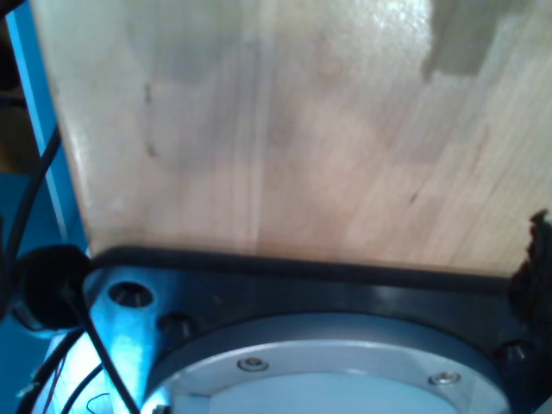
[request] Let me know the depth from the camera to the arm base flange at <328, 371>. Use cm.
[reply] 14 cm.
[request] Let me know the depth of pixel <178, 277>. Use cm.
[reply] 13 cm.
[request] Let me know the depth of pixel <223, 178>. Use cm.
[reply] 11 cm.
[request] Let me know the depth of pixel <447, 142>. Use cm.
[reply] 10 cm.
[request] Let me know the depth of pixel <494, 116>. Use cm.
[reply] 10 cm.
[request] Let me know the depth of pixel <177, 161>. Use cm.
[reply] 11 cm.
